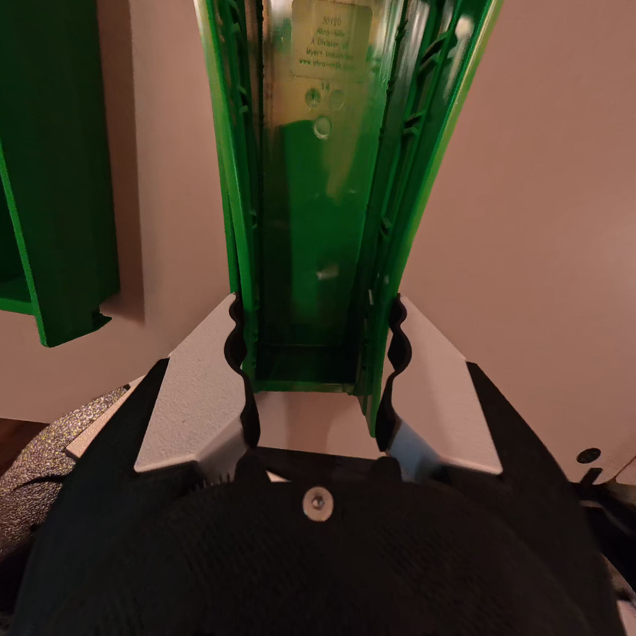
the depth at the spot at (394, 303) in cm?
12.5
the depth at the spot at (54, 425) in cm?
14.0
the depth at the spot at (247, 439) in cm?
7.4
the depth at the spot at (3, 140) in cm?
13.8
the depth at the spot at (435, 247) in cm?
26.9
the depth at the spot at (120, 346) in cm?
30.6
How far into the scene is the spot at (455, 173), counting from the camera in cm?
24.1
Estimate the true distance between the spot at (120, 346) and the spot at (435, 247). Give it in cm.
36.2
